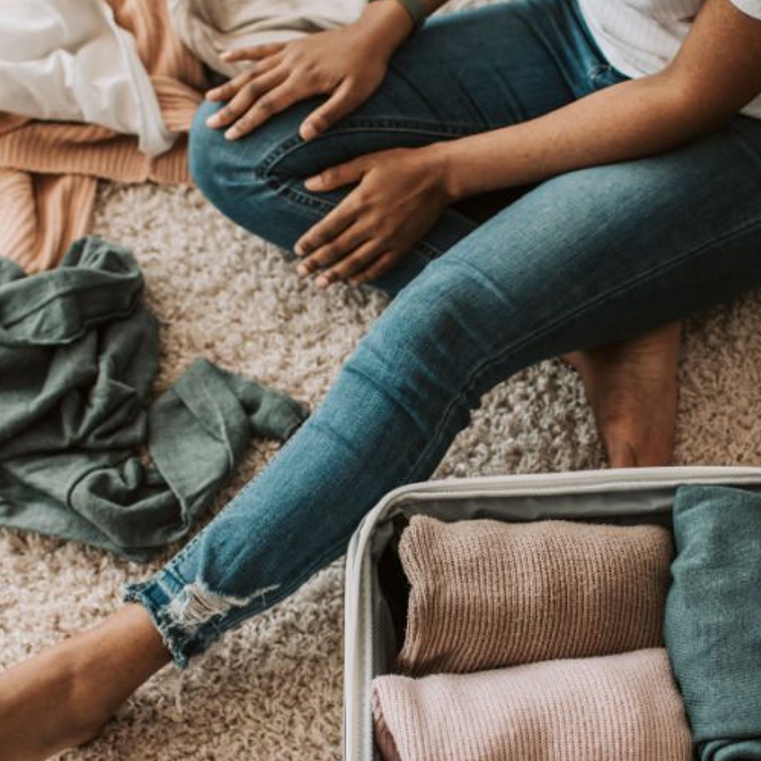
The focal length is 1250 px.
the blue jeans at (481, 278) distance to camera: 104.0 centimetres
